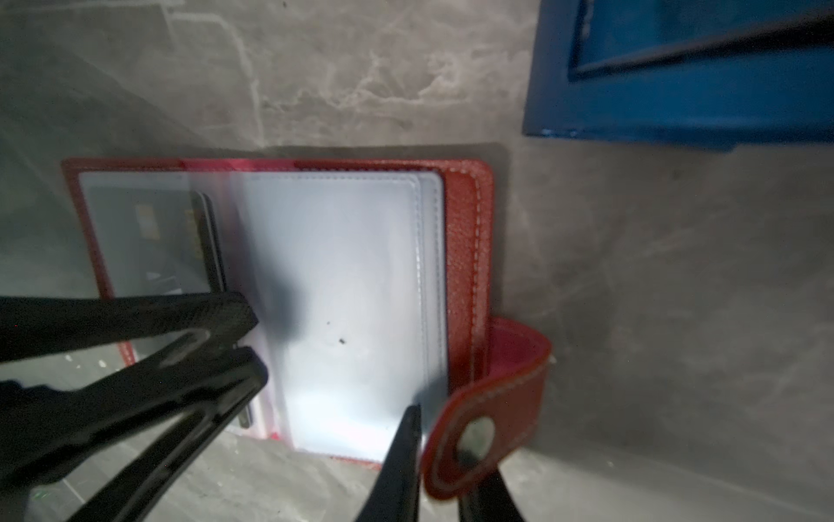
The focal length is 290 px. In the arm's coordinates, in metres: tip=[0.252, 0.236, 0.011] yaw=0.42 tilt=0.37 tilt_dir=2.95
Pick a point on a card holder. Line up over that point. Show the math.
Card holder: at (465, 235)
Going straight down, the gripper lands at: (433, 417)
Offset right in the image ≈ 0.009 m
Offset up in the image ≈ 0.056 m
Image right, in the arm's axes = (cos(yaw), sin(yaw)) = (cos(0.42), sin(0.42)) = (0.913, 0.408)
Image up, in the arm's axes = (-sin(yaw), cos(yaw)) = (-0.408, 0.913)
Move = offset right × image right + offset up × image up = 0.009 × (0.913, 0.408) + 0.056 × (-0.408, 0.913) = (-0.015, 0.055) m
Target = tip + move = (0.252, 0.236) + (-0.015, 0.055) = (0.237, 0.291) m
Distance to move = √((-0.015)² + 0.055²) = 0.057 m
Lined up before moving (within 0.02 m)? 0.057 ≥ 0.02, so no
